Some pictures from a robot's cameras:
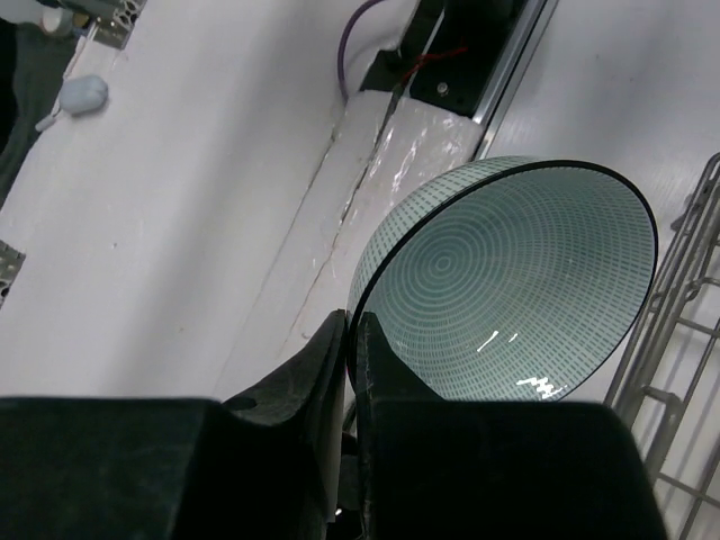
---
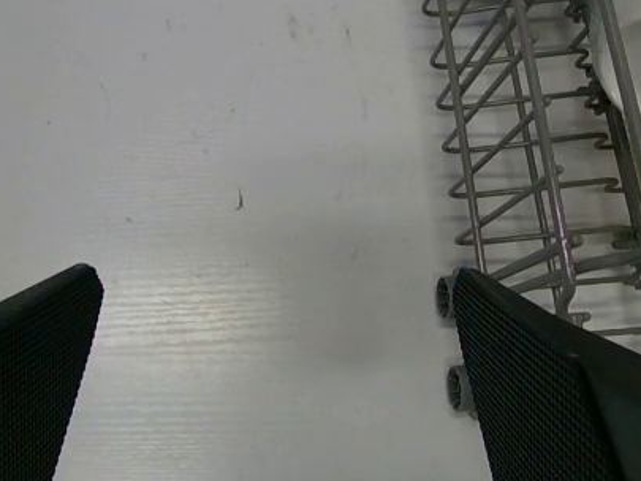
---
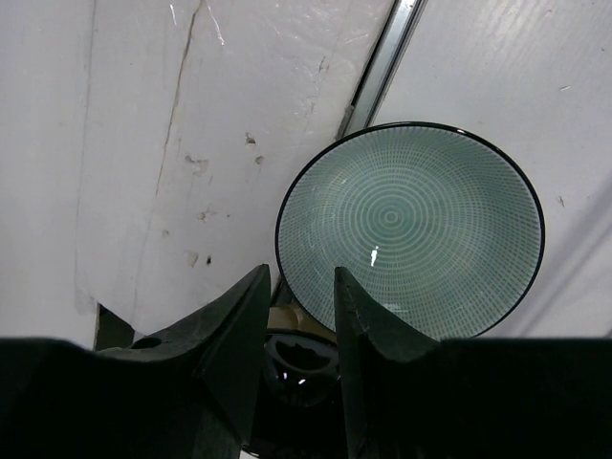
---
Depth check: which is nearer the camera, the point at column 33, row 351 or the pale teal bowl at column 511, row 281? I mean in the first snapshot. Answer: The pale teal bowl at column 511, row 281.
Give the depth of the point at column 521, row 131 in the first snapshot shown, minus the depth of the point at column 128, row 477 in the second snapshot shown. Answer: 2.5 inches.
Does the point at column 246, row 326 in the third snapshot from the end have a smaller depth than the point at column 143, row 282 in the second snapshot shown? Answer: Nope.
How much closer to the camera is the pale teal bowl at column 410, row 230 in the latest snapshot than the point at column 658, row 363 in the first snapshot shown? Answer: 5.5 inches.
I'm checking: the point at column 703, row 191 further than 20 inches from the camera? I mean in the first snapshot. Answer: Nope.
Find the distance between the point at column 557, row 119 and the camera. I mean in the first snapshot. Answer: 15.8 inches.
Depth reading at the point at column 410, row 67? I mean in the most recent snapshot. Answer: 7.2 inches.
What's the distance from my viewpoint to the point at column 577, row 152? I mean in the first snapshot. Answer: 15.4 inches.
